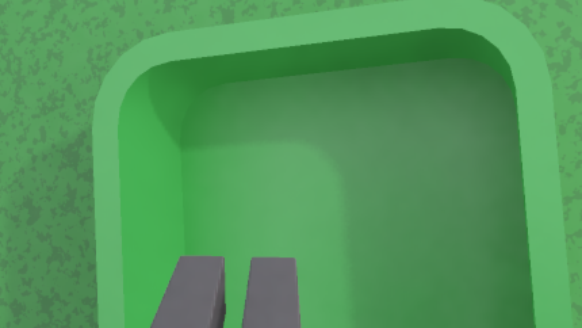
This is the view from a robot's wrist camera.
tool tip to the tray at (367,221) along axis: 6.2 cm
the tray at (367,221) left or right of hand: right
